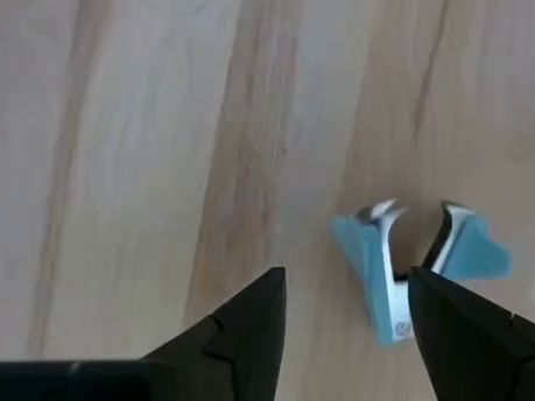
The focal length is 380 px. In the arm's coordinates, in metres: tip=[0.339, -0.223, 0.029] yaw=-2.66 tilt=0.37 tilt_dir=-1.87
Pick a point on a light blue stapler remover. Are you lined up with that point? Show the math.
Light blue stapler remover: pixel (464, 257)
Where the gripper would land: (318, 259)
Gap right in the picture ≈ 0.043 m
Gap up in the picture ≈ 0.004 m
Picture right, in the arm's axes = (cos(yaw), sin(yaw)) = (cos(-2.66), sin(-2.66)) = (-0.886, -0.463)
Picture up, in the arm's axes = (-sin(yaw), cos(yaw)) = (0.463, -0.886)
Move = gap right × picture right + gap up × picture up = 0.043 × (-0.886, -0.463) + 0.004 × (0.463, -0.886) = (-0.036, -0.023) m
Target = tip + move = (0.339, -0.223) + (-0.036, -0.023) = (0.303, -0.246) m
Distance to move = √((-0.036)² + (-0.023)²) = 0.043 m
Lined up (within 0.02 m)? 0.043 ≥ 0.02, so no
